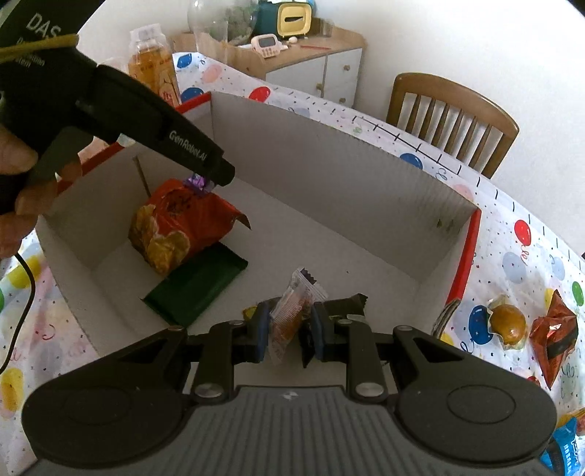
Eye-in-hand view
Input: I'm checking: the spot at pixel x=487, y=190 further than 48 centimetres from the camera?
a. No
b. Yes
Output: a
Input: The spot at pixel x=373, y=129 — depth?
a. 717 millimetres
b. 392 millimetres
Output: b
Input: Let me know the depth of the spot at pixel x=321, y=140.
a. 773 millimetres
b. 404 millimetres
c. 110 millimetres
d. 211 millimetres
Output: d
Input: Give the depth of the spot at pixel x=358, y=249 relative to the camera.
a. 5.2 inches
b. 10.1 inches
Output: b
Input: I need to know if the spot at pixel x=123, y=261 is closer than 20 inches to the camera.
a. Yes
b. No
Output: a
